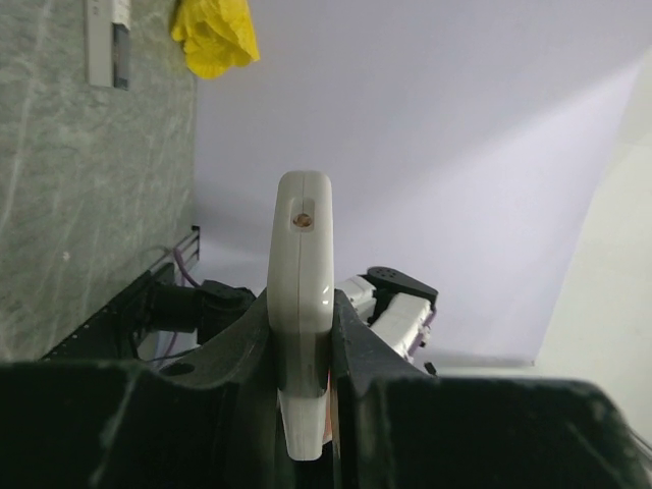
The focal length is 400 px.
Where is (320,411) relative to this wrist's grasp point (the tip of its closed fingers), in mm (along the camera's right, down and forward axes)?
(4, 38, -15)

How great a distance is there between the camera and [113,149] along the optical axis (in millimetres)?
401

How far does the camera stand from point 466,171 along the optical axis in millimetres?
825

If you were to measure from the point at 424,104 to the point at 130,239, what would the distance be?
1.928 feet

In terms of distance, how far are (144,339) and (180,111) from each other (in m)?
0.346

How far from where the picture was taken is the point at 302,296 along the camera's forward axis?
3.95 inches

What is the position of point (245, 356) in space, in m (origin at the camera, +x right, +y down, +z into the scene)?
(-0.016, 0.022, 0.082)

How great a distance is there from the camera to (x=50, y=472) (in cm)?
2.9

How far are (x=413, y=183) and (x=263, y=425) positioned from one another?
30.79 inches

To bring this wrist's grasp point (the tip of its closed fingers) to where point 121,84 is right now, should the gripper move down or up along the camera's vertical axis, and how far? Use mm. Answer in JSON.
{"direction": "up", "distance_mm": 162}

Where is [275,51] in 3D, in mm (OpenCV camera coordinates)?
(-90, -358, 726)

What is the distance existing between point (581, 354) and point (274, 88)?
1004 mm

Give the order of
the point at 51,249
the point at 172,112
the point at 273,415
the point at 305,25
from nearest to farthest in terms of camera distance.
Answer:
the point at 273,415 < the point at 51,249 < the point at 172,112 < the point at 305,25

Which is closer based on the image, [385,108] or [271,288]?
[271,288]

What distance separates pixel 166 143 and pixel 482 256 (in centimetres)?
68.3

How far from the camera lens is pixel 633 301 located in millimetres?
1003

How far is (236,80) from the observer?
2.405 feet

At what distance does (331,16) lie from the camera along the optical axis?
0.720m

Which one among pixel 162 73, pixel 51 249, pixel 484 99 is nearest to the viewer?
pixel 51 249

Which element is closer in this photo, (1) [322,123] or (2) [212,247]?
(1) [322,123]

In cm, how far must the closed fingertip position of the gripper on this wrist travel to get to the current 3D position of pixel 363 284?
48.9

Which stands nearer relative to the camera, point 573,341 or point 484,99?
point 484,99

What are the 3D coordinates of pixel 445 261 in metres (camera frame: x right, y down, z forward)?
(0.268, 0.031, 0.883)

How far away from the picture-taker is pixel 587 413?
0.032m

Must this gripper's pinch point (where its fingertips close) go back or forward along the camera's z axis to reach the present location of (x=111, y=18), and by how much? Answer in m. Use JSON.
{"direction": "forward", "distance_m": 0.177}

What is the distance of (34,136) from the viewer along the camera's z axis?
0.279m

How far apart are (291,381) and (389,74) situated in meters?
0.747
